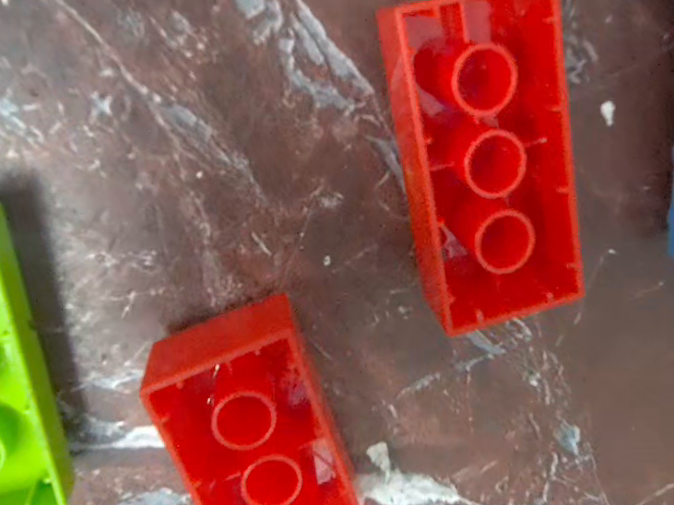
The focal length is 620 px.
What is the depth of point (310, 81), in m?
0.136
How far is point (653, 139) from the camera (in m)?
0.158
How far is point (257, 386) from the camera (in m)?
0.130
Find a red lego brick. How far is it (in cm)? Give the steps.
Pixel: (230, 391)
Edges: (191, 492), (336, 433)
Apparent size = sqrt((336 - 191)^2 + (492 - 433)^2) = 157 px
Actual size ≈ 3.3 cm
Depth = focal length * actual size / apparent size = 620 * 3.3 / 157 = 13.0 cm
